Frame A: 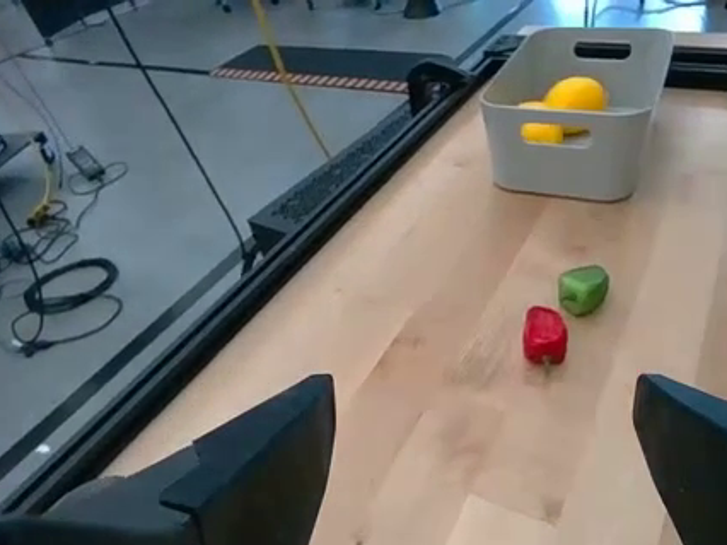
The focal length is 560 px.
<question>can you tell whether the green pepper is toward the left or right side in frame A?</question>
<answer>Right</answer>
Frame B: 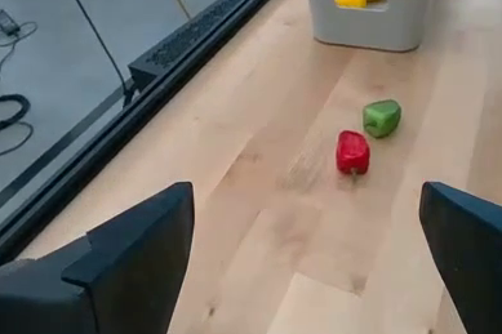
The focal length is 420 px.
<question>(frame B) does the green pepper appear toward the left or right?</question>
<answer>Right</answer>
